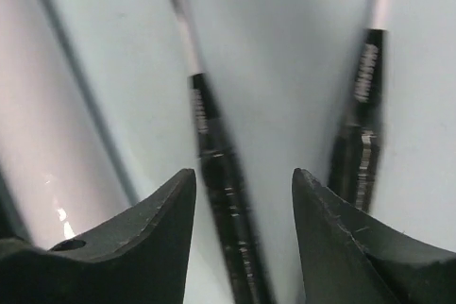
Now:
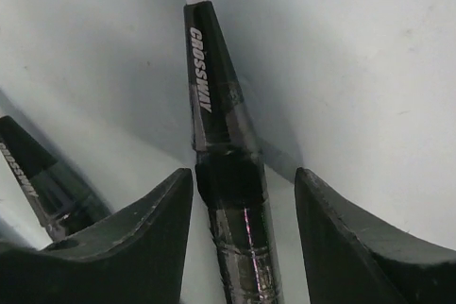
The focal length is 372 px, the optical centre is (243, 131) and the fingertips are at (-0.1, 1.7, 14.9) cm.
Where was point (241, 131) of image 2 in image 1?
[377, 120]
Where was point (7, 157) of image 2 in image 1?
[197, 100]
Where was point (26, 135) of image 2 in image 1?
[208, 90]
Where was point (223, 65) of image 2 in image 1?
[381, 74]
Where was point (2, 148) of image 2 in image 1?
[196, 93]
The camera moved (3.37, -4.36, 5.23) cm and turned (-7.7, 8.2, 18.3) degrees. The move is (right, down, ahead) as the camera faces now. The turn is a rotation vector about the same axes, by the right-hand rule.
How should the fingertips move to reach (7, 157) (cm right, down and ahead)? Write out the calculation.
Match in image 1: (197, 100)
Lens distortion: small
With the camera's turn undone = (197, 100) rotated by (7.7, -8.2, -18.3) degrees = (125, 74)
Disparity in x = 125 - 7 = 118 px
Pixels from centre = 125 - 243 = -118 px
Depth = (focal length * move right - pixels from centre * move ahead) / disparity = (372 * 3.37 - (-118) * 5.23) / 118 = (1253.64 - (-617.14)) / 118 = 1870.78 / 118 = 15.9 cm
Right of the camera = (x - centre x) * depth / focal length = (7 - 243) * 15.9 / 372 = -10.1 cm
Down from the camera = (y - centre y) * depth / focal length = (157 - 131) * 15.9 / 372 = 1.1 cm
From the fingertips = (right, down, depth) - fingertips = (-10.1, 1.1, 15.9) - (-0.1, 1.7, 14.9) = (-10.0, -0.6, 1.0) cm
Would the fingertips close on that exact spot? no
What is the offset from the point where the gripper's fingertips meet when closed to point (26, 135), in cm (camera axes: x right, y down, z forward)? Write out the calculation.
Match in image 1: (208, 90)
Lens distortion: small
With the camera's turn undone = (208, 90) rotated by (7.7, -8.2, -18.3) degrees = (133, 60)
Disparity in x = 133 - 26 = 107 px
Pixels from centre = 133 - 243 = -110 px
Depth = (focal length * move right - pixels from centre * move ahead) / disparity = (372 * 3.37 - (-110) * 5.23) / 107 = (1253.64 - (-575.3)) / 107 = 1828.94 / 107 = 17.1 cm
Right of the camera = (x - centre x) * depth / focal length = (26 - 243) * 17.1 / 372 = -10.0 cm
Down from the camera = (y - centre y) * depth / focal length = (135 - 131) * 17.1 / 372 = 0.2 cm
From the fingertips = (right, down, depth) - fingertips = (-10.0, 0.2, 17.1) - (-0.1, 1.7, 14.9) = (-9.9, -1.5, 2.2) cm
Would the fingertips close on that exact spot? no
